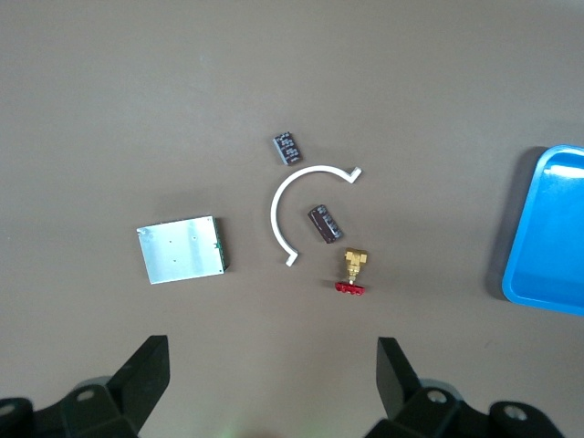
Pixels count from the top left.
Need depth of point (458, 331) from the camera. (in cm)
About 62.9 centimetres.
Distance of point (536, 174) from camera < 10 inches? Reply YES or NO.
NO.
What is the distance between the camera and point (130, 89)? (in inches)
Depth: 22.9 inches.
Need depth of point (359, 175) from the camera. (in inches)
Estimated at 23.3 inches.
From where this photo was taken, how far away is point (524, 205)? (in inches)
23.2 inches or so.
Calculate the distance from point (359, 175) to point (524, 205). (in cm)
About 28.0 centimetres, straight-line.
